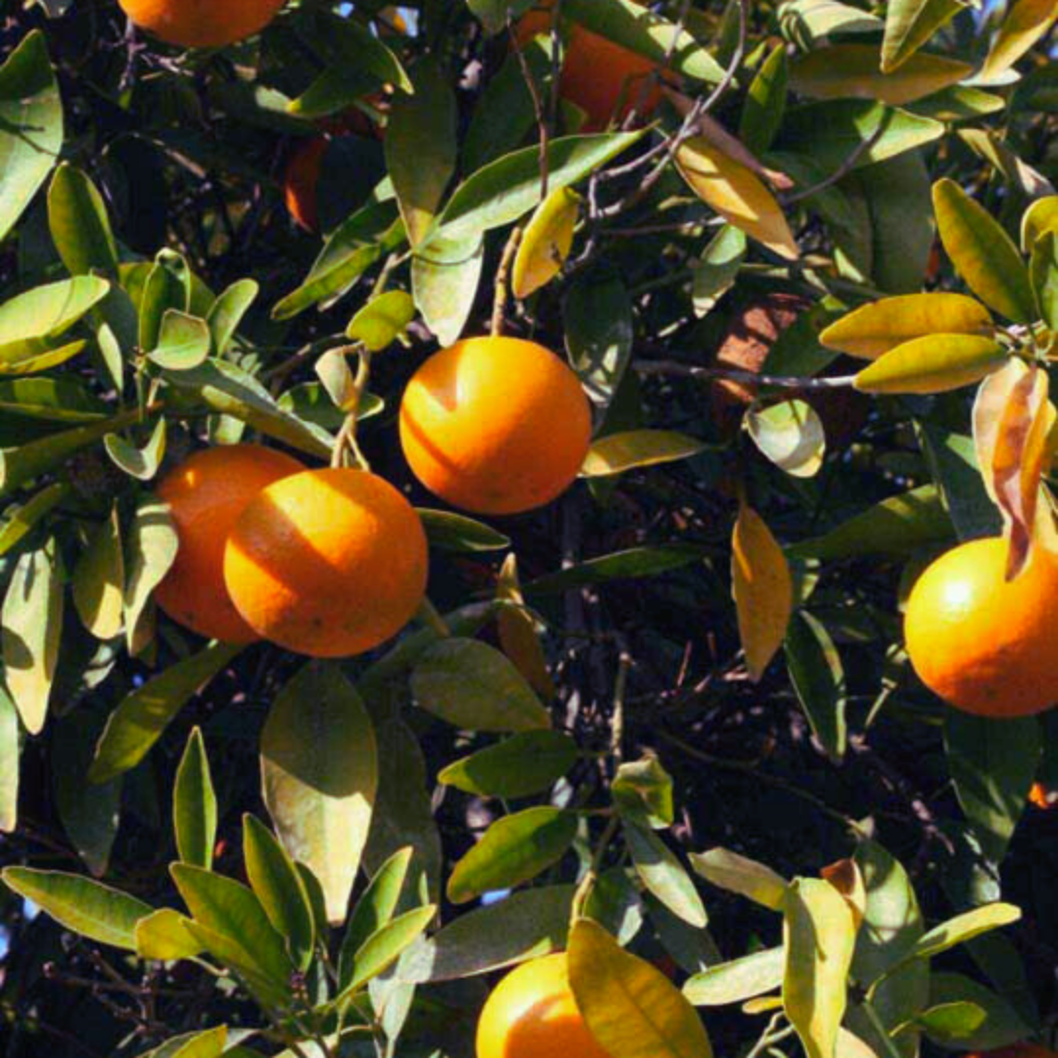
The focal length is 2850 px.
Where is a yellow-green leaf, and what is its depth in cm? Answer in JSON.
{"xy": [870, 77], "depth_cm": 115.2}
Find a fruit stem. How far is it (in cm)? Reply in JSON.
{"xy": [504, 283], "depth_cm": 105.7}
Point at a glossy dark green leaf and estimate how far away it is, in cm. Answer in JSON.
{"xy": [279, 890], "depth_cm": 97.8}
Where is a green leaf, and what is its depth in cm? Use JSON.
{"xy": [322, 776], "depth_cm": 103.2}
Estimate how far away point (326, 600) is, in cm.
96.3
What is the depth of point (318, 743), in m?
1.042
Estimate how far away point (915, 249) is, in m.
1.142
